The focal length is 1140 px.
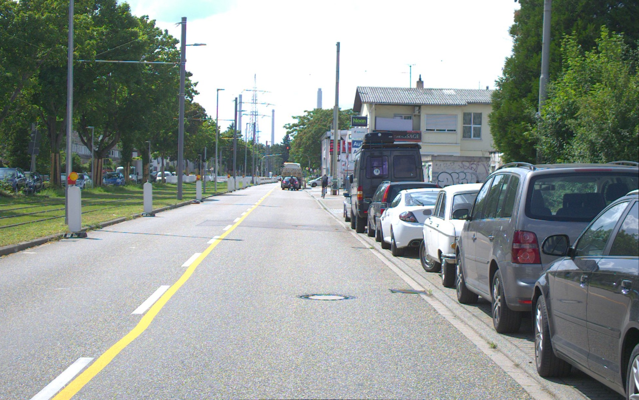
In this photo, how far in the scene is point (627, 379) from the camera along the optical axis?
649cm

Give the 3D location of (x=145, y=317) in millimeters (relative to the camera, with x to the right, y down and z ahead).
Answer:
(-1877, 1314, 12441)

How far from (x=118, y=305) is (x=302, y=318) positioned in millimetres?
2388

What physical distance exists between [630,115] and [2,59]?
3987 cm

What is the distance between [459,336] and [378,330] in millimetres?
904

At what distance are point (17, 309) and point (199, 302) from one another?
2.23 m

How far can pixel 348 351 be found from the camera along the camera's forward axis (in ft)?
33.6

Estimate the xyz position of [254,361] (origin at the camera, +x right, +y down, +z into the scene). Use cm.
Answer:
(-52, 138, 955)

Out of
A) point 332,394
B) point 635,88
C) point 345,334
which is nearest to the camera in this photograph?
point 332,394

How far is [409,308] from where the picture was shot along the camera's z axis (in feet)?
44.6

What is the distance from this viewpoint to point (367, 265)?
20026 mm

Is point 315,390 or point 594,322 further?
point 315,390

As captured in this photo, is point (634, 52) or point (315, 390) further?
point (634, 52)

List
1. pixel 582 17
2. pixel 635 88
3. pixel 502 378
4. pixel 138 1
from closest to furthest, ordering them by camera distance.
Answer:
pixel 502 378 < pixel 635 88 < pixel 582 17 < pixel 138 1

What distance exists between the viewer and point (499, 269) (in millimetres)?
11411

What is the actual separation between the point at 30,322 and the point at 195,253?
31.6 ft

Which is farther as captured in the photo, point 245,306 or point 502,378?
point 245,306

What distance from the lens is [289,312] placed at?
510 inches

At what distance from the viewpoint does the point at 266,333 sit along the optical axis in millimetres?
11323

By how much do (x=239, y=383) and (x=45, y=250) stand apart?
14.3 metres

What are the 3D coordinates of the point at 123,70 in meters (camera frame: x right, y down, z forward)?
(-12.35, -7.92, 72.71)

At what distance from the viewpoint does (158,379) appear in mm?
8735

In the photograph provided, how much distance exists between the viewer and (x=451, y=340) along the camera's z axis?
10875 millimetres
